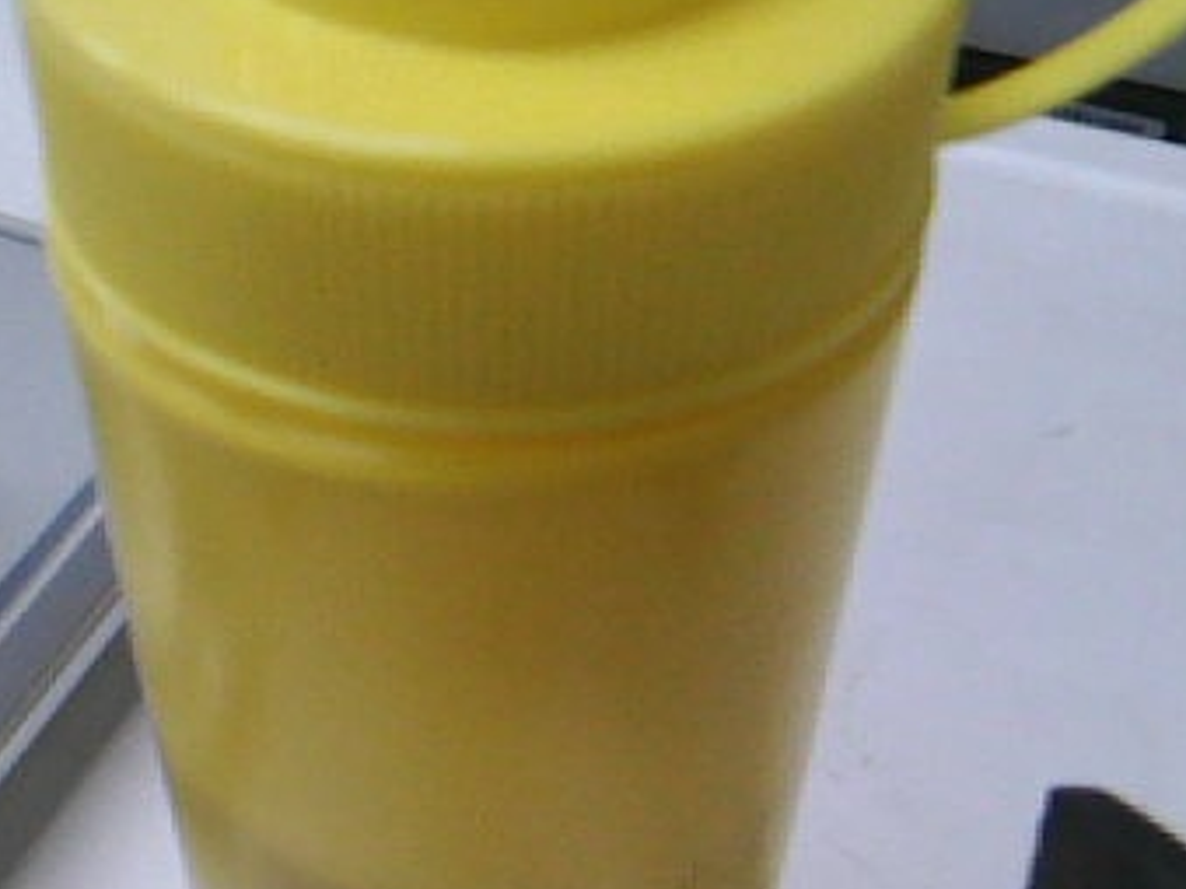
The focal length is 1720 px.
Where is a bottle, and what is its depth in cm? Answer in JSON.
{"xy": [495, 15], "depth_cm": 9.4}
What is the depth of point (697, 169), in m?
0.09
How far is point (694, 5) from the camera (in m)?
0.10
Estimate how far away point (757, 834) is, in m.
0.15
